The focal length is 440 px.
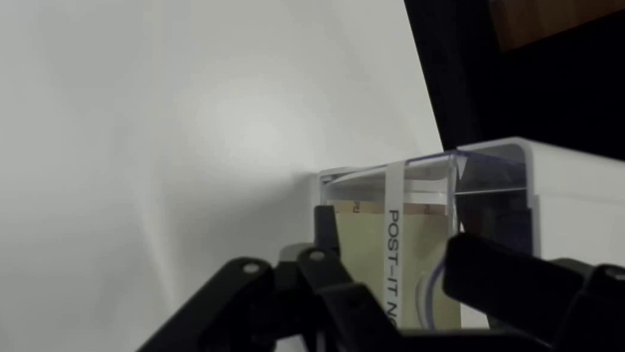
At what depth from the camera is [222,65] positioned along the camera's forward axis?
234 mm

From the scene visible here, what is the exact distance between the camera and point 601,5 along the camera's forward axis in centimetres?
136.5

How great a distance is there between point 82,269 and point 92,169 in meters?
0.044

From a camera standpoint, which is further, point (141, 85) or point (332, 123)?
point (332, 123)

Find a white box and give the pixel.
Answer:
(595,218)

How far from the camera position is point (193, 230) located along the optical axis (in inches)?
8.61

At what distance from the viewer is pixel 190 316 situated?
10.0 cm

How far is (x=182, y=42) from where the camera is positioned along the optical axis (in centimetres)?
22.2

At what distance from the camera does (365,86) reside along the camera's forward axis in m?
0.292

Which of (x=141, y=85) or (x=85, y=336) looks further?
(x=141, y=85)

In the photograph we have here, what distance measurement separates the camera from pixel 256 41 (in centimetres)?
24.7

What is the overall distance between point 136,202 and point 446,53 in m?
1.488

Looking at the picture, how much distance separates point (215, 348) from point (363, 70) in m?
0.232

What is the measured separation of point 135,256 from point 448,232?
13.8 centimetres

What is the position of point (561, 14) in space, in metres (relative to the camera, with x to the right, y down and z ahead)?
(0.817, -0.532, 1.448)

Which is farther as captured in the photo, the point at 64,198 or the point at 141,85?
the point at 141,85

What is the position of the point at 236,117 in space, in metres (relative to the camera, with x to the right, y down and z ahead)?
(-0.041, -0.032, 0.237)

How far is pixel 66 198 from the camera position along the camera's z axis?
0.616ft
